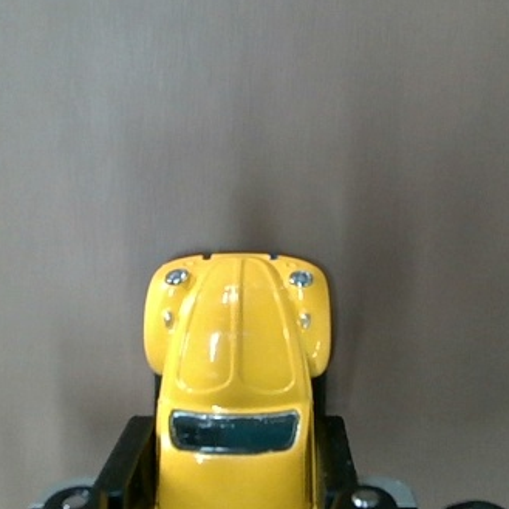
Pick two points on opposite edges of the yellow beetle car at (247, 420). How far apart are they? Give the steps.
Real span: about 3.7 cm
Edge pixels: (157, 420), (313, 420)
Span in pixels = 313 - 157 = 156 px
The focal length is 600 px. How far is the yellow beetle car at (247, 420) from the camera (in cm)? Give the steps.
Depth = focal length * real span / span in pixels = 600 * 3.7 / 156 = 14.2 cm
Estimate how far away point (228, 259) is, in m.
0.15
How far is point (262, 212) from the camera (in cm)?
16.5
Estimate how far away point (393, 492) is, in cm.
14.3
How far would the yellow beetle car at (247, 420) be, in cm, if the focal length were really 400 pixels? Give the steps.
Depth = focal length * real span / span in pixels = 400 * 3.7 / 156 = 9.5 cm
